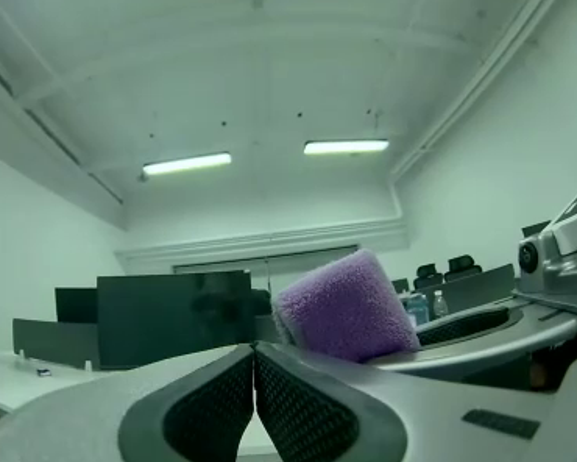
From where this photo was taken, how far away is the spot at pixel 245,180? Approximately 4.013 meters.
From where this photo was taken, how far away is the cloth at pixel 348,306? Approximately 0.099 meters.
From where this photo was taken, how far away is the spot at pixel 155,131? Approximately 2.780 meters.
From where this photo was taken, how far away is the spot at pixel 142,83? Approximately 2.072 meters.
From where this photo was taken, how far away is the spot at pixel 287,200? Approximately 3.984 meters.
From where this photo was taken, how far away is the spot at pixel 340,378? Approximately 0.074 meters.
